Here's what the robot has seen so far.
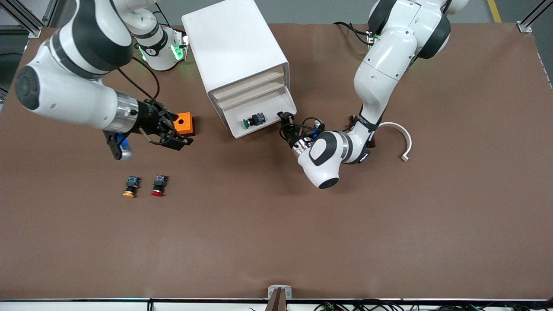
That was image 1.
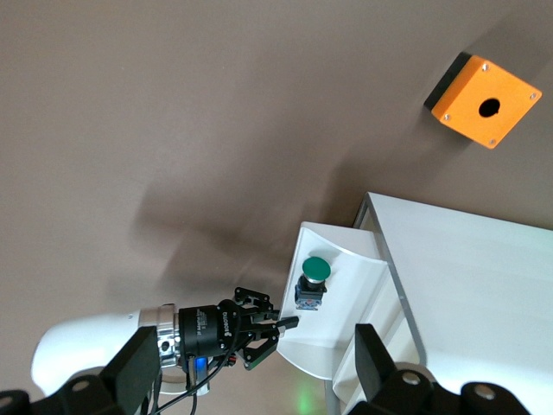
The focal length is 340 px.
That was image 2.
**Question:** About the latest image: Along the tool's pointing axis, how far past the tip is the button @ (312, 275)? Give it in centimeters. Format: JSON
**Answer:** {"result_cm": 27.1}

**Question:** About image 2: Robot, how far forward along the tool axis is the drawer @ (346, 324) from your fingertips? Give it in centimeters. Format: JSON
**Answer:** {"result_cm": 35.4}

